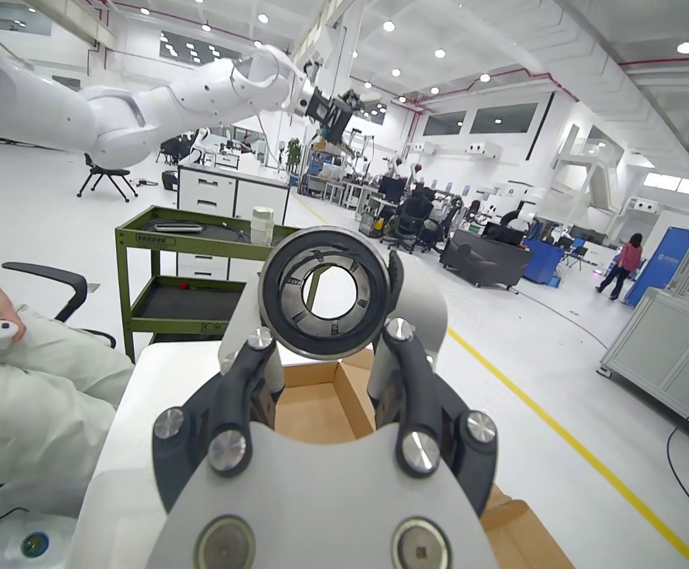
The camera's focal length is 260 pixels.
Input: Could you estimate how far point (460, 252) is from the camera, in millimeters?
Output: 3974 millimeters
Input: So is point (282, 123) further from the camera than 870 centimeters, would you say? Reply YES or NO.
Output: NO
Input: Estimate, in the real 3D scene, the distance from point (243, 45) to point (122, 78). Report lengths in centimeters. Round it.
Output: 324 centimeters
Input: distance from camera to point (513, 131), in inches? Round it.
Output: 243 inches
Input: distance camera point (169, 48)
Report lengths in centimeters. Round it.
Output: 629 centimeters
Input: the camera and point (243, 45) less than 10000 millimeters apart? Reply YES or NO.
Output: YES
